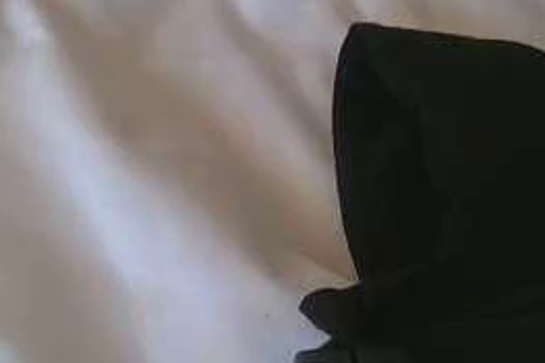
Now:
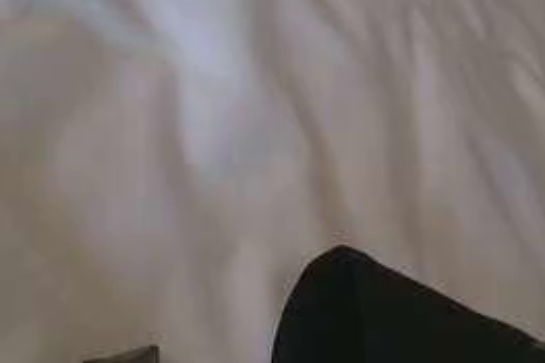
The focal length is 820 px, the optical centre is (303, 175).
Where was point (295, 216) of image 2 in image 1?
[330, 33]
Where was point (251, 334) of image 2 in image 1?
[316, 109]
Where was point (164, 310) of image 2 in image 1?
[250, 108]
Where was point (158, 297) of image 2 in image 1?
[244, 102]
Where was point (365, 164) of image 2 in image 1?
out of view
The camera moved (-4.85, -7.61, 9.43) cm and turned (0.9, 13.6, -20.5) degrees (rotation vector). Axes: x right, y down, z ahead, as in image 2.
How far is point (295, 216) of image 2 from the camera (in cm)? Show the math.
Same point in image 1: (330, 33)
Lens distortion: small
Corrected for the turn = (330, 33) rotated by (-0.9, -13.6, 20.5) degrees = (184, 28)
Shift in y = 28 - 216 = -188 px
Pixels from centre = 28 - 175 = -147 px
Depth = (focal length · move down - pixels from centre · move ahead) / shift = (820 · (-7.61) - (-147) · 9.43) / (-188) = (-6240.2 - (-1386.21)) / (-188) = -4853.99 / (-188) = 25.8 cm
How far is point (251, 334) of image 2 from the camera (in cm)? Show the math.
Same point in image 1: (316, 109)
Lens distortion: small
Corrected for the turn = (316, 109) rotated by (-0.9, -13.6, 20.5) degrees = (143, 94)
Shift in y = 94 - 334 = -240 px
Pixels from centre = 94 - 175 = -81 px
Depth = (focal length · move down - pixels from centre · move ahead) / shift = (820 · (-7.61) - (-81) · 9.43) / (-240) = (-6240.2 - (-763.83)) / (-240) = -5476.37 / (-240) = 22.8 cm
